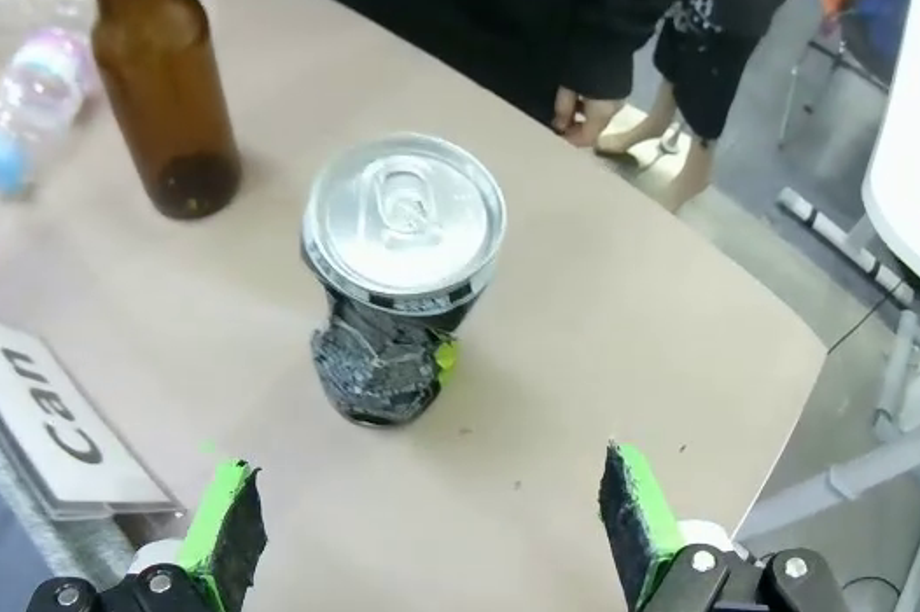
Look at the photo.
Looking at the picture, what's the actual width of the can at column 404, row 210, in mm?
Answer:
About 49 millimeters
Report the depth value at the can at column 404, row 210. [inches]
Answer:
About 6.8 inches
